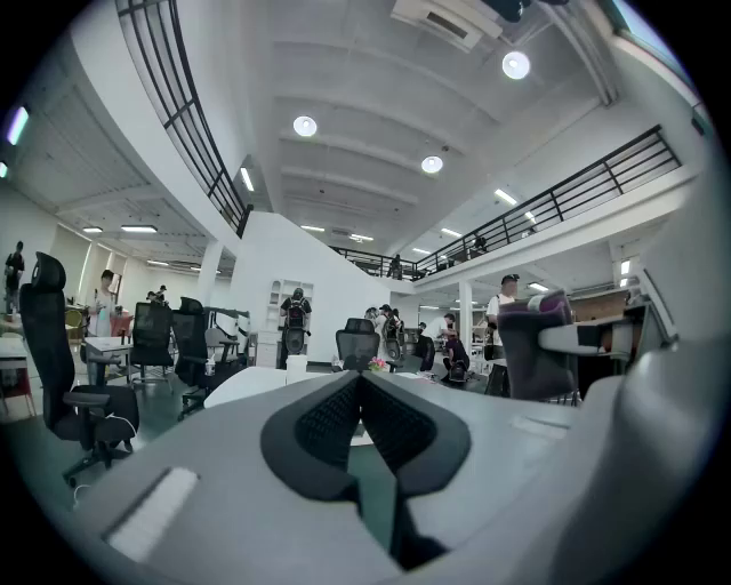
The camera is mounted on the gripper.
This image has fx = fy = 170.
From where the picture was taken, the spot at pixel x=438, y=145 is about 4.21 metres away.
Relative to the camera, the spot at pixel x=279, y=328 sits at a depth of 3.48 metres.
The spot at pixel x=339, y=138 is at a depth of 4.38 metres.
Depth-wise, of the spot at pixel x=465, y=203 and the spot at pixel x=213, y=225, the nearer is the spot at pixel x=213, y=225.
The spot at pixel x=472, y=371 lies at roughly 3.30 metres from the camera.
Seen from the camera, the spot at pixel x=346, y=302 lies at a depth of 4.18 metres.
